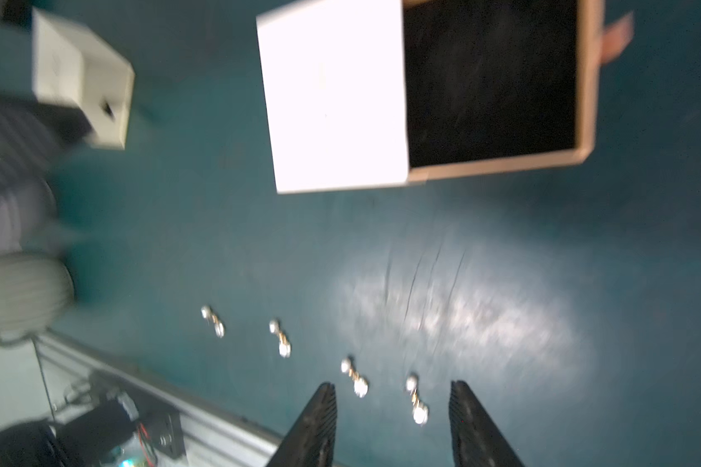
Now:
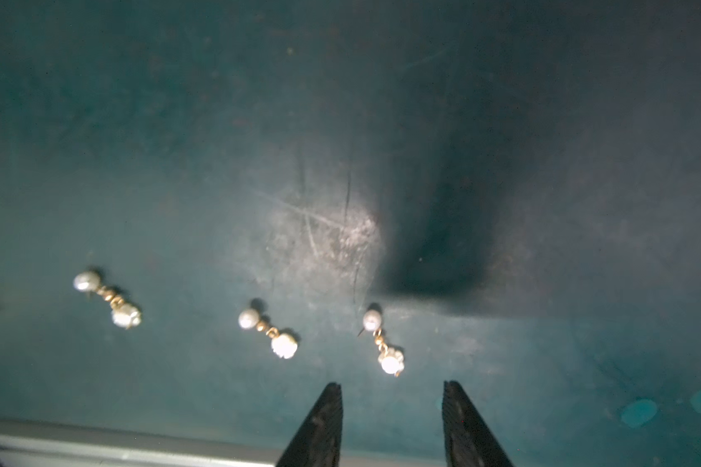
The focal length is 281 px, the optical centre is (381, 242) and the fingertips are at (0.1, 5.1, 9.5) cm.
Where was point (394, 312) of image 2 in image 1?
[426, 381]
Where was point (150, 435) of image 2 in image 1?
[259, 426]
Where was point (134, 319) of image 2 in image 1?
[288, 352]
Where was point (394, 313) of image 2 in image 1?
[426, 381]
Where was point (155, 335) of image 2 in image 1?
[294, 363]
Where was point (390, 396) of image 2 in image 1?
[417, 440]
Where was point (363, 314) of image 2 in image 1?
[407, 377]
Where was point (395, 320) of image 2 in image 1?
[426, 386]
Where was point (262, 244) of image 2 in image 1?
[361, 323]
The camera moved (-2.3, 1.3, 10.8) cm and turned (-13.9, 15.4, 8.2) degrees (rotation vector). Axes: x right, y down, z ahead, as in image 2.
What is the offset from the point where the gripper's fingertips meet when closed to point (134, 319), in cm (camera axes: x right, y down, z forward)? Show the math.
Same point in image 1: (288, 352)
Lens distortion: small
Corrected for the turn = (288, 352) rotated by (13.9, -15.4, -8.2) degrees = (218, 305)
Shift in x = 218 - 134 = 84 px
Pixels from centre = 218 - 381 = -163 px
Depth = (focal length × move right - pixels from centre × move ahead) / shift = (281 × (-2.3) - (-163) × 10.8) / 84 = (-646.3 - (-1760.4)) / 84 = 1114.1 / 84 = 13.3 cm
Right of the camera ≈ -11.8 cm
Down from the camera ≈ 3.4 cm
Offset = (right, down, depth) - fingertips = (-11.8, 3.4, 13.3) - (0.1, 5.1, 9.5) = (-11.9, -1.7, 3.8) cm
Between the fingers? no
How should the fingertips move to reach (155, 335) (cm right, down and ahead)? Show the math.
Same point in image 1: (294, 363)
Lens distortion: small
Corrected for the turn = (294, 363) rotated by (13.9, -15.4, -8.2) degrees = (228, 314)
Shift in x = 228 - 155 = 73 px
Pixels from centre = 228 - 381 = -153 px
Depth = (focal length × move right - pixels from centre × move ahead) / shift = (281 × (-2.3) - (-153) × 10.8) / 73 = (-646.3 - (-1652.4)) / 73 = 1006.1 / 73 = 13.8 cm
Right of the camera ≈ -11.2 cm
Down from the camera ≈ 4.3 cm
Offset = (right, down, depth) - fingertips = (-11.2, 4.3, 13.8) - (0.1, 5.1, 9.5) = (-11.3, -0.8, 4.3) cm
Between the fingers? no
